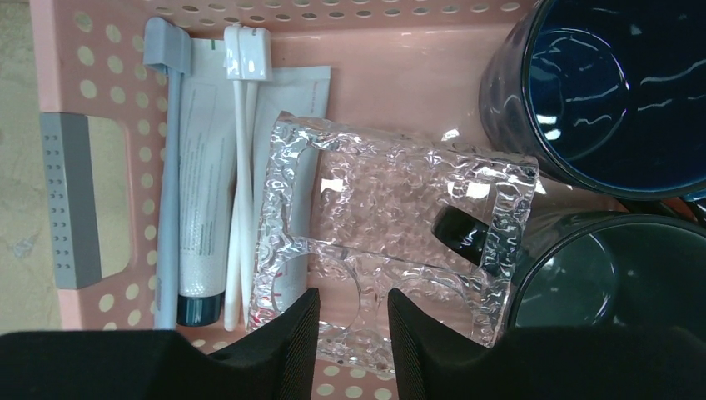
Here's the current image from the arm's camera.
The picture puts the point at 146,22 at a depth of 0.19 m.
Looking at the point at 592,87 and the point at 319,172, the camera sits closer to the point at 319,172.
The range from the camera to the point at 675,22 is 0.14 m.
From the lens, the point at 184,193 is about 0.21 m away.
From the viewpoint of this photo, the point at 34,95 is 0.25 m away.
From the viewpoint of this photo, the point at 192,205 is 0.21 m away.
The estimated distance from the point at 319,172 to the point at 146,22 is 0.14 m.
